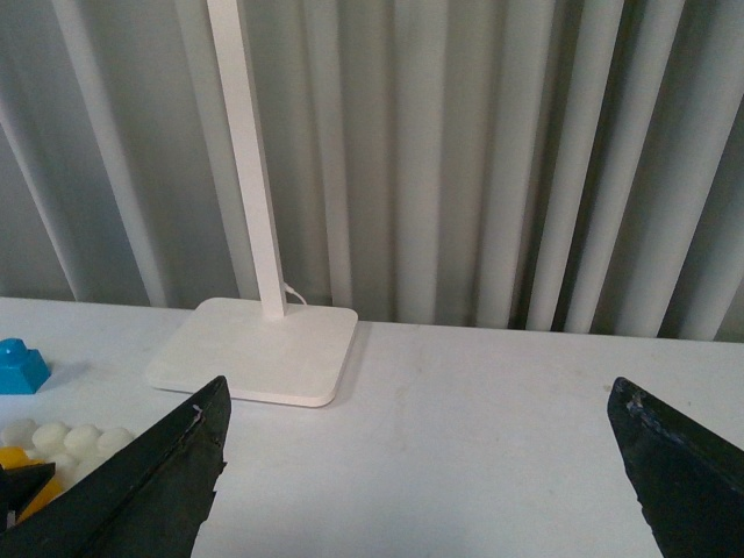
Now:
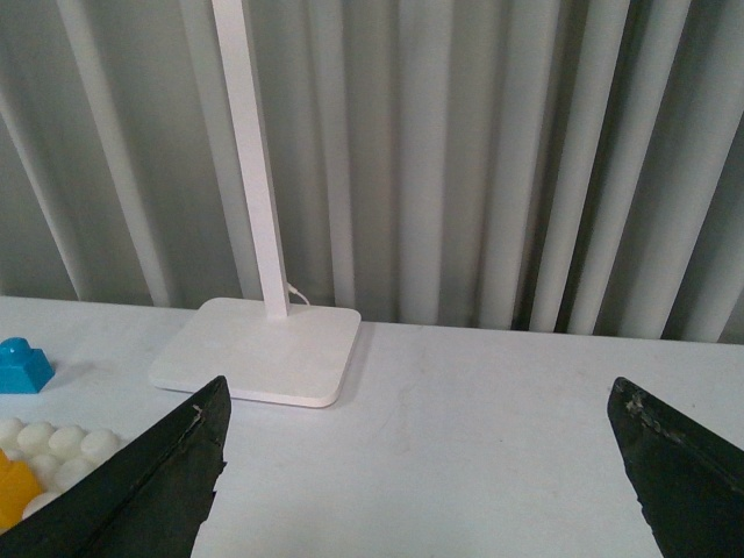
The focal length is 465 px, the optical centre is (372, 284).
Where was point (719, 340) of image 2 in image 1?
[714, 338]
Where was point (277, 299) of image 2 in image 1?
[274, 299]
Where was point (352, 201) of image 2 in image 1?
[349, 201]
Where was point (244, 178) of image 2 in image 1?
[240, 178]
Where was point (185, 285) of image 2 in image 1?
[182, 285]
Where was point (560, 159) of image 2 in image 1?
[556, 158]
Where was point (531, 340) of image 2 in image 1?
[528, 338]
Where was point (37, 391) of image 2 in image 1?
[34, 391]
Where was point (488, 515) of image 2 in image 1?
[485, 514]
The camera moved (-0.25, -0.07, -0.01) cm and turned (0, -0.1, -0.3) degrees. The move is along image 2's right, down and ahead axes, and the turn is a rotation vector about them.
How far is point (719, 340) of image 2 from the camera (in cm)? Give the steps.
In image 1: (714, 338)
Lens distortion: small
Without the rotation = (714, 338) rotated by (0, 0.1, 0.3) degrees = (715, 340)
Parallax in x = 715 - 719 = -4 px, too small to triangulate
Depth ≈ 55.2 cm
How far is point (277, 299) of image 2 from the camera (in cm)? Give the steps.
In image 1: (274, 299)
Lens distortion: small
Without the rotation = (274, 299) rotated by (0, 0.1, 0.3) degrees = (275, 298)
Parallax in x = 275 - 277 = -2 px, too small to triangulate
Depth ≈ 53.2 cm
